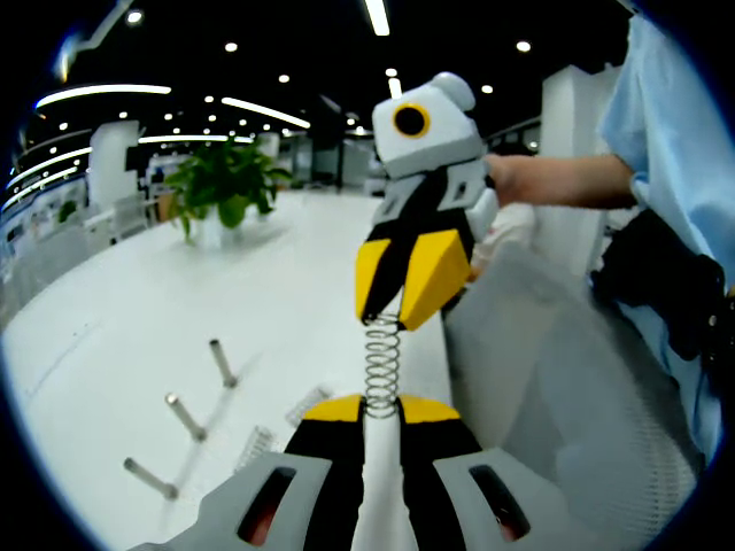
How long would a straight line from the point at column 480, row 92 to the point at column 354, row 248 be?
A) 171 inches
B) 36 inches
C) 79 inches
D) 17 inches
A

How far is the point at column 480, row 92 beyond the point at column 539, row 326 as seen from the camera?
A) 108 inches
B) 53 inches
A

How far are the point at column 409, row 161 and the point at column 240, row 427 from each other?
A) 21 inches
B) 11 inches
B

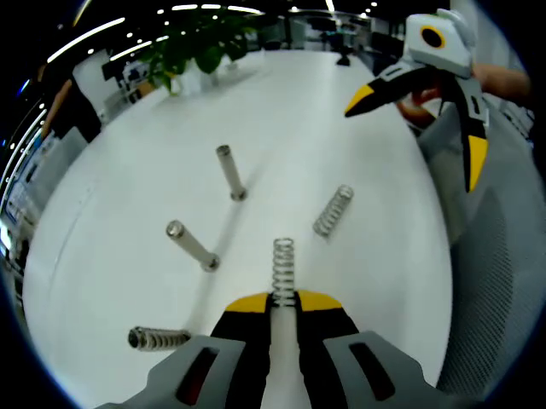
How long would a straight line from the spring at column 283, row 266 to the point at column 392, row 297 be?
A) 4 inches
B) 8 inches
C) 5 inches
A

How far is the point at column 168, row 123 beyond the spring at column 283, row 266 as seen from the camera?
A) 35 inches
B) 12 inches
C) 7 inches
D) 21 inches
C

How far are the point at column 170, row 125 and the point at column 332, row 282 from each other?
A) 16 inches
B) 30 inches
A

